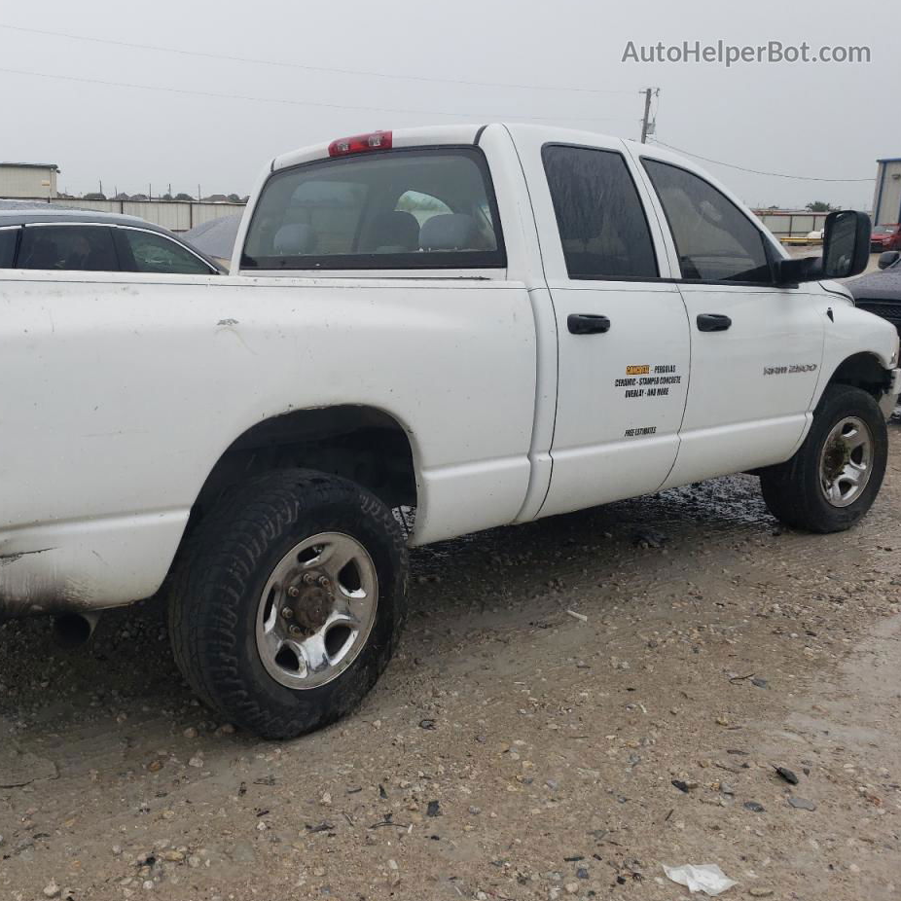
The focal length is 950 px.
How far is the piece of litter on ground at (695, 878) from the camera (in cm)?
237.3
